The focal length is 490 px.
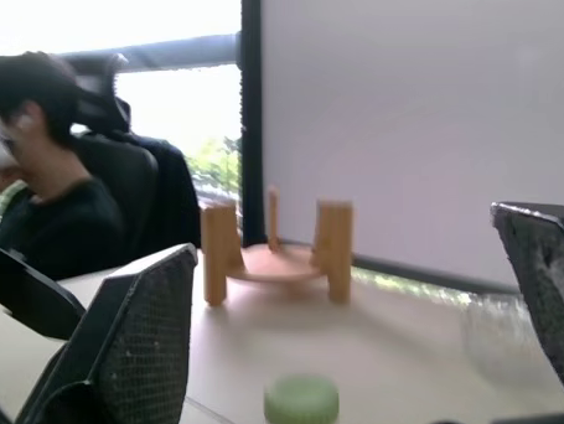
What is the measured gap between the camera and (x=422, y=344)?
1.716 ft

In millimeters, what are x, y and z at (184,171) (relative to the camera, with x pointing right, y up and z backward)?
(-231, 95, -1170)

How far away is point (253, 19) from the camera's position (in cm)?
92.0

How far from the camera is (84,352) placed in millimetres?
65

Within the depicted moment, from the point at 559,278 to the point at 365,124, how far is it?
770 mm

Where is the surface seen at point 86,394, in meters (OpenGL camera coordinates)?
(-0.025, -0.023, -0.061)

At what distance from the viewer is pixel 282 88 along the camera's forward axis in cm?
91.1

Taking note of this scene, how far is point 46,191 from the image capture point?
104.8 cm

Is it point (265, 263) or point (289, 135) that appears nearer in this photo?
point (265, 263)

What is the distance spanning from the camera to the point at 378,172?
2.682 feet

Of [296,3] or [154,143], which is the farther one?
[154,143]

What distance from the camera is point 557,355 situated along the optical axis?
0.07 m

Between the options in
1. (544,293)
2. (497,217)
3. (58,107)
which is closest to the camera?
(544,293)

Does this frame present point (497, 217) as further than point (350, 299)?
No

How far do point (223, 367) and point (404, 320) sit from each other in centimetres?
25.7

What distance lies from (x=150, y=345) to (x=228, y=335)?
45.7cm

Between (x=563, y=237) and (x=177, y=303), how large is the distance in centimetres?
6.8

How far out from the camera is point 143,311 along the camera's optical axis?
0.08 metres

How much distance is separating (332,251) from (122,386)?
23.24 inches

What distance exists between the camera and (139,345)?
0.07 metres

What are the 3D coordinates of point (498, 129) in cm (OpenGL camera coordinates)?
(31.0, 11.8, -69.6)

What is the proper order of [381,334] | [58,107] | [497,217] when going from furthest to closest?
[58,107] > [381,334] > [497,217]
